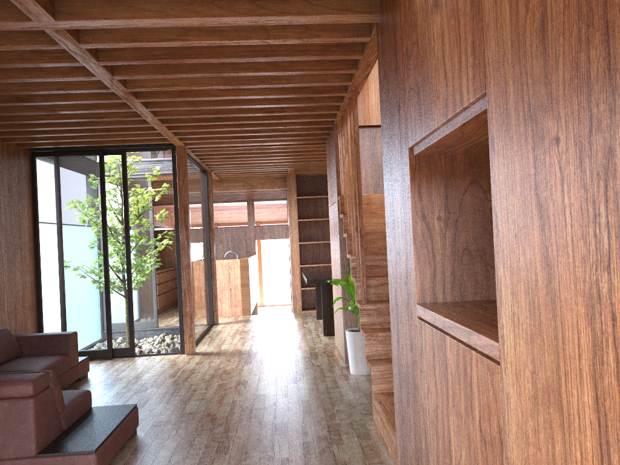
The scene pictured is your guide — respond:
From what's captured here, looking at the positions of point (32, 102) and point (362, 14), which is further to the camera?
point (32, 102)

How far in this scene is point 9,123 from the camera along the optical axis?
4.50m

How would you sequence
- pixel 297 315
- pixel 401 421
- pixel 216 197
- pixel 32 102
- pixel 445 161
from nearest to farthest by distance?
pixel 445 161 < pixel 401 421 < pixel 32 102 < pixel 297 315 < pixel 216 197

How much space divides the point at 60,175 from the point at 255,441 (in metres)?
4.04

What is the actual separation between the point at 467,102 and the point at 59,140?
487cm

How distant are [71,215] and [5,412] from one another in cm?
354

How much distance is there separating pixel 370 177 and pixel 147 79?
3.06m

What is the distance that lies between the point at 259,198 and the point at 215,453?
8.43 metres

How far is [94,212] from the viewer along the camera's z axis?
19.2ft

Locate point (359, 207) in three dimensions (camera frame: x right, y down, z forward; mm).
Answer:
(303, -206, 4010)

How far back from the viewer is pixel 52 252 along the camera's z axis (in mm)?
5827

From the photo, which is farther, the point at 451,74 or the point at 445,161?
the point at 445,161

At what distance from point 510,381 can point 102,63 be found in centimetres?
290

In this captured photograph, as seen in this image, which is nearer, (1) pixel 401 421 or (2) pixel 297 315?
(1) pixel 401 421

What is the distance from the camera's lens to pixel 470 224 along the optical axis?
7.30 feet

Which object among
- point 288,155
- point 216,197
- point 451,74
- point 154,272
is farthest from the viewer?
point 216,197

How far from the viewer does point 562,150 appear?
1.01 meters

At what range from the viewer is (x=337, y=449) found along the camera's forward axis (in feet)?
10.0

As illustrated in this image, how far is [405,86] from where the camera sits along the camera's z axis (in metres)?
2.20

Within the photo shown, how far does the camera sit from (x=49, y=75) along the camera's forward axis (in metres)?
3.39

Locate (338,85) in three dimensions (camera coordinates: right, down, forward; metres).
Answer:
(0.15, -1.14, 4.07)

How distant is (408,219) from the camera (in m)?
2.27

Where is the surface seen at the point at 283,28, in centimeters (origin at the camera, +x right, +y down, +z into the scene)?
(-20, -113, 293)
